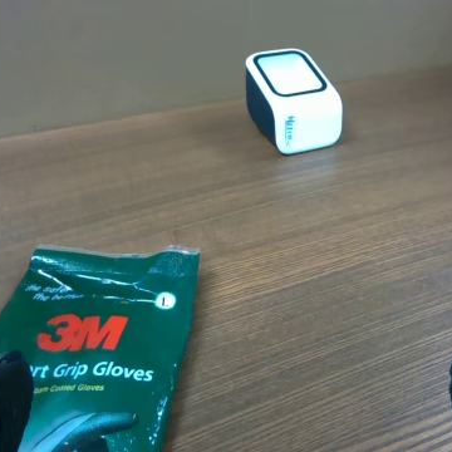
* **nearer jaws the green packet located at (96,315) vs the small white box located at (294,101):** The green packet
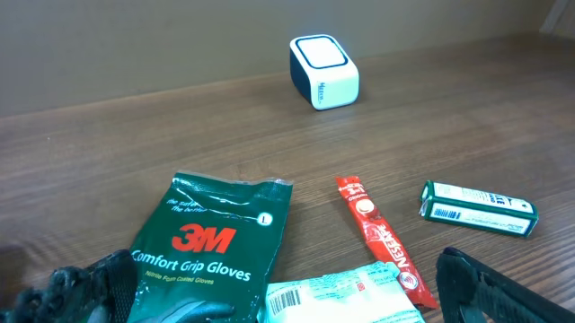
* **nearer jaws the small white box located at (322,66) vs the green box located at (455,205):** The green box
